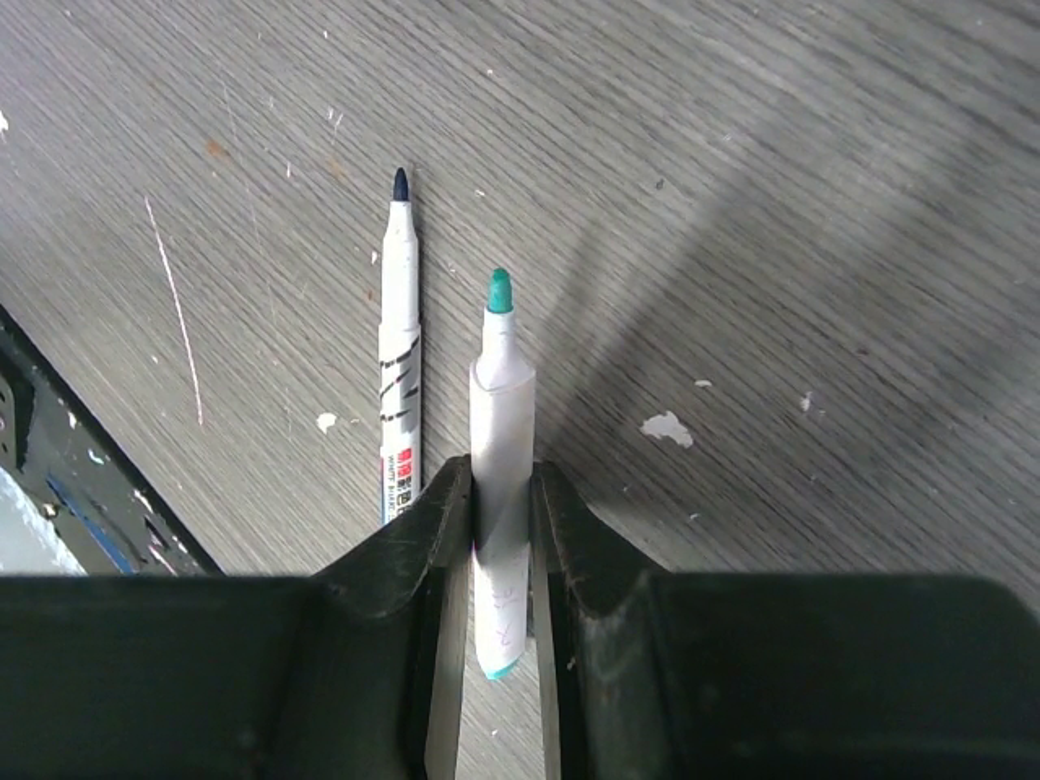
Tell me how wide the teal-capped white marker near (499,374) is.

12 millimeters

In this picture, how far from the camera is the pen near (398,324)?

152 millimeters

